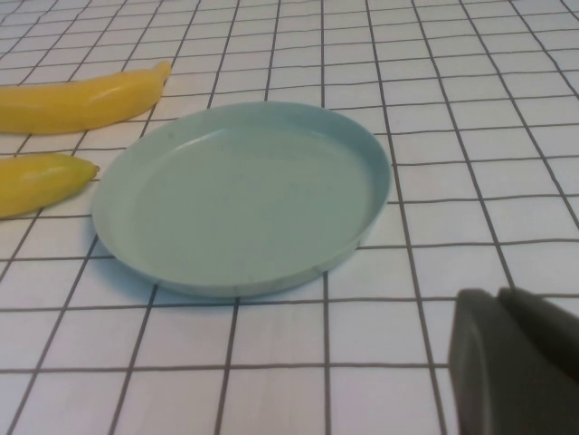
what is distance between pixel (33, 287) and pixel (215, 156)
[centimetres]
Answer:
Approximately 15.6 centimetres.
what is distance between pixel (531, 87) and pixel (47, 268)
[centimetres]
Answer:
Approximately 39.0 centimetres.
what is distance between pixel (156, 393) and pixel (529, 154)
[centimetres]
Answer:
Approximately 29.0 centimetres.
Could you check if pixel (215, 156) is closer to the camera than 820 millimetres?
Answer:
Yes
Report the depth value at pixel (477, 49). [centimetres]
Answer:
Estimated at 51.4 centimetres.
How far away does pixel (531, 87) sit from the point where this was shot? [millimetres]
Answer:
It's roughly 452 millimetres from the lens.
